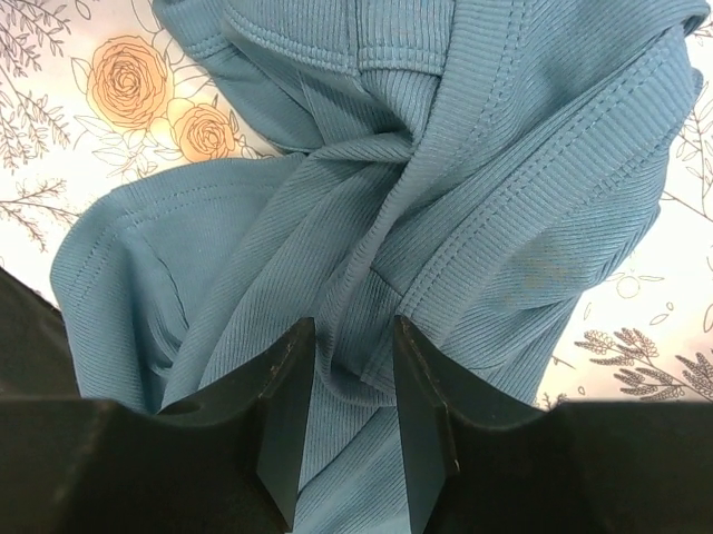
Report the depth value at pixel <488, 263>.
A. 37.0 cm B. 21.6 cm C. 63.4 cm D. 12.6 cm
D
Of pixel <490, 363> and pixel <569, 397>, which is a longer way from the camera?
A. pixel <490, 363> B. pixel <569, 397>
B
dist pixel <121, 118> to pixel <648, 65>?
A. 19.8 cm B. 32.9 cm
A
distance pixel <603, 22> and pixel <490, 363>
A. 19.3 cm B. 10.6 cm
B
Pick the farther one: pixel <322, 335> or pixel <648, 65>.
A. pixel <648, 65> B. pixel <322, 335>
B
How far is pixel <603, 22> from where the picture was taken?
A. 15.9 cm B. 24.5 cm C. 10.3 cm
C
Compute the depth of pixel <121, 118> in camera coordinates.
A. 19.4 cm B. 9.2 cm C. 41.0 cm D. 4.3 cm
A
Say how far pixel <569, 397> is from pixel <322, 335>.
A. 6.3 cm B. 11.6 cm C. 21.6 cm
B
